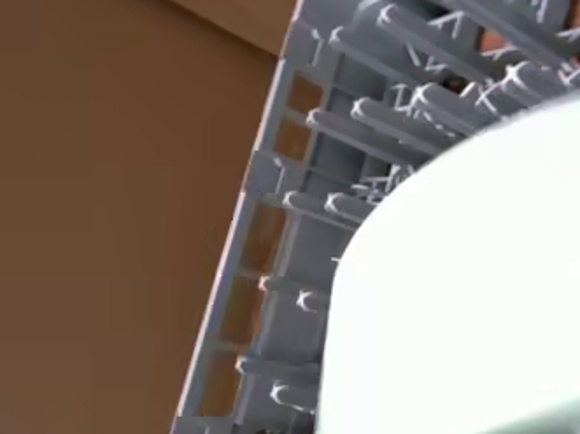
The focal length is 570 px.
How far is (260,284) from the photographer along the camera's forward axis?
0.392m

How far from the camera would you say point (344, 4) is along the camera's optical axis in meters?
0.410

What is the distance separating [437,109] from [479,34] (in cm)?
15.6

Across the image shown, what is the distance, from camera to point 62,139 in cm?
52.6

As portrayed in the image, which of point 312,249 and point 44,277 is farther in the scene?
point 44,277

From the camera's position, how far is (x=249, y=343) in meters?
0.397

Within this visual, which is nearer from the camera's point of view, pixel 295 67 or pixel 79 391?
pixel 295 67

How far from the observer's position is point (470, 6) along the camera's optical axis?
0.868 feet

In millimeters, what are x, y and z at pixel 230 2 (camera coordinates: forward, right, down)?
(568, -57, -207)

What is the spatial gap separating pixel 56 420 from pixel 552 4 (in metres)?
0.508

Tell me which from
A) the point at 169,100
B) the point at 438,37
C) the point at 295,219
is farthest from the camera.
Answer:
the point at 169,100

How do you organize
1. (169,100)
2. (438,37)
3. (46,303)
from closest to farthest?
1. (438,37)
2. (46,303)
3. (169,100)

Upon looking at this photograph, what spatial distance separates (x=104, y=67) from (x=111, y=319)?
0.234 m

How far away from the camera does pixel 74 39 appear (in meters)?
0.533

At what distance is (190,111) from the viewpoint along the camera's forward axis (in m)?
0.575

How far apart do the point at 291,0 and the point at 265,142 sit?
0.237 metres

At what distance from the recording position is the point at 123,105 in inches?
21.60

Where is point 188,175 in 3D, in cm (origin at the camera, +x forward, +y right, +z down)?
(57.2, -9.9, -4.0)

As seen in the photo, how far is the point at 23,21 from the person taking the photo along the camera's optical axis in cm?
51.6

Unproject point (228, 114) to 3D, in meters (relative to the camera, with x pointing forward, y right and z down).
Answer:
(0.591, -0.061, -0.103)

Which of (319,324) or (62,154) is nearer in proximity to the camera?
(319,324)

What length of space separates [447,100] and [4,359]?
0.437m

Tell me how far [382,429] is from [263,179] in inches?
13.03
